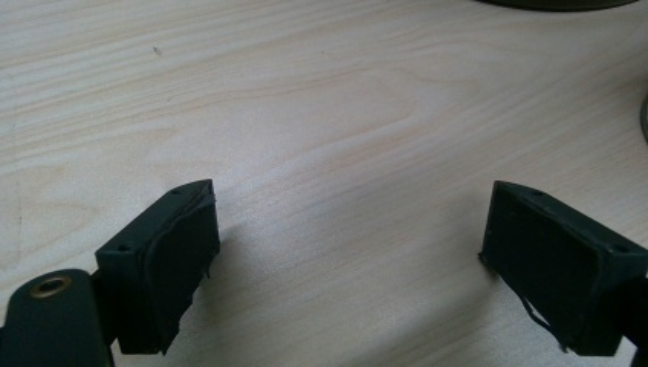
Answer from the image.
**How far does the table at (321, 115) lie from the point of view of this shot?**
0.131 meters

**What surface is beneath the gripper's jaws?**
A light wood-grain surface

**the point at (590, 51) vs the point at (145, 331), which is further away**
the point at (590, 51)

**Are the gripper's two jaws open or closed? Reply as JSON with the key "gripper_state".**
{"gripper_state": "open"}

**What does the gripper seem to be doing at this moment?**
Hovering, holding nothing

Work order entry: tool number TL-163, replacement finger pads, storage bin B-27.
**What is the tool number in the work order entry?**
TL-163

